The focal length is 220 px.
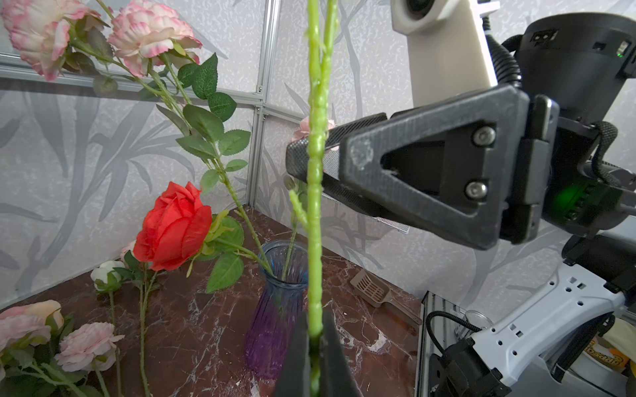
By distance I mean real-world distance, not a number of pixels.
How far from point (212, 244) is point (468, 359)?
0.424m

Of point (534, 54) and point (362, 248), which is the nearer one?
point (534, 54)

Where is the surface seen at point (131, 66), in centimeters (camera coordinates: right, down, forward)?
(-18.0, -11.8, 21.5)

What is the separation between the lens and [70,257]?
19.17 inches

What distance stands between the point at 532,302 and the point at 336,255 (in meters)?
0.490

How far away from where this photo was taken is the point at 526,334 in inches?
13.07

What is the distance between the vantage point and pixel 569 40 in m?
0.132

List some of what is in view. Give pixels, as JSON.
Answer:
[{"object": "blue-to-purple ribbed glass vase", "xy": [275, 319]}]

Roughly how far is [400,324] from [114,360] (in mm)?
589

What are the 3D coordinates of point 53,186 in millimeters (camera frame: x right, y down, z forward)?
(-509, -20, 429)

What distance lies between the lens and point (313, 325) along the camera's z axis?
0.257ft

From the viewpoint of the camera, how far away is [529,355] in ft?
1.079

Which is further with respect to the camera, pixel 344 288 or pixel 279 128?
pixel 279 128

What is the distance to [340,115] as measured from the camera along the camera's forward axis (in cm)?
70.2

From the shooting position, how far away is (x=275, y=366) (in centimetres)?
39.0

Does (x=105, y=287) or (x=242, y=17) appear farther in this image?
(x=242, y=17)

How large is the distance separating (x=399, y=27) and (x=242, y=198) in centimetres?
86.2

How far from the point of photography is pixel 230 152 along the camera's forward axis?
269 mm
